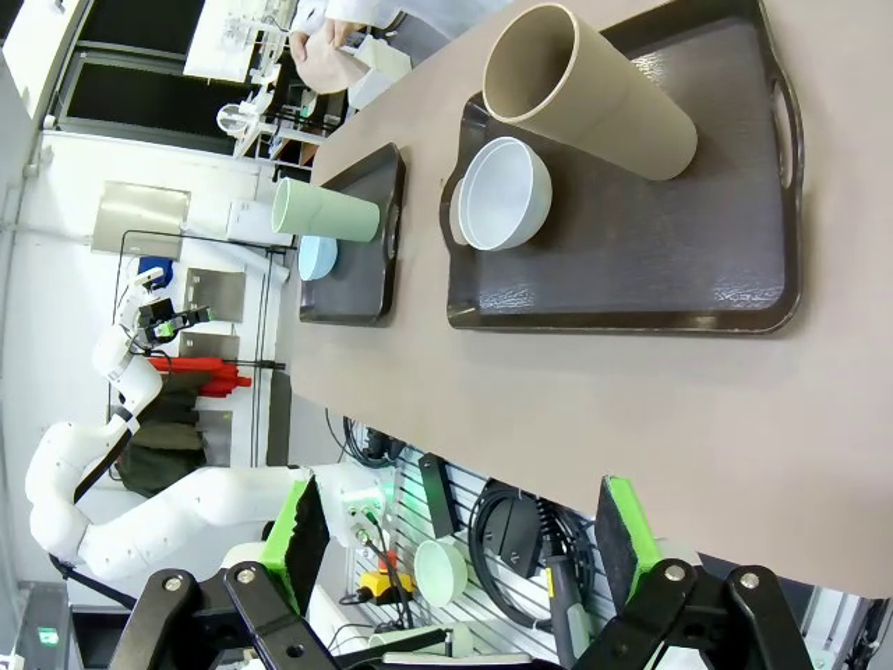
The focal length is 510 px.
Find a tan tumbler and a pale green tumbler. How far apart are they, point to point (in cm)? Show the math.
Tan tumbler: at (611, 105), depth ≈ 27.8 cm
Pale green tumbler: at (304, 210), depth ≈ 70.8 cm
Gap in the image plane ≈ 32.1 cm
Depth gap = 70.8 - 27.8 = 43.0 cm
Distance = √(gap in the image plane² + depth gap²) = √(32.1² + 43.0²) = 53.7 cm
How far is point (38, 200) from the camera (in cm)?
289.6
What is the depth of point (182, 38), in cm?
333.4
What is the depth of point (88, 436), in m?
0.814
